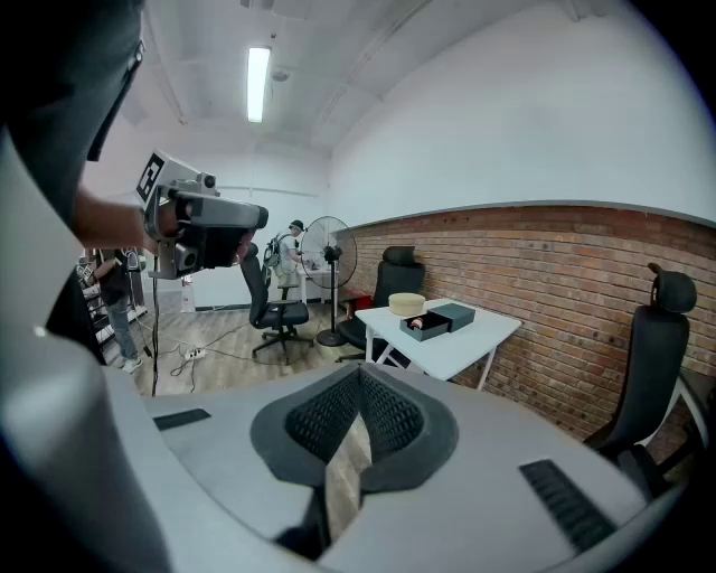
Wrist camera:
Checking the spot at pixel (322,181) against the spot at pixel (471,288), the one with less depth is the spot at pixel (471,288).
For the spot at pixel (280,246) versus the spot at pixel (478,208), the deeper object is the spot at pixel (280,246).
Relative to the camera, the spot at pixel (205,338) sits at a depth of 1.666m.
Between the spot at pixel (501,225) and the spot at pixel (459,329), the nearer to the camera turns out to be the spot at pixel (459,329).
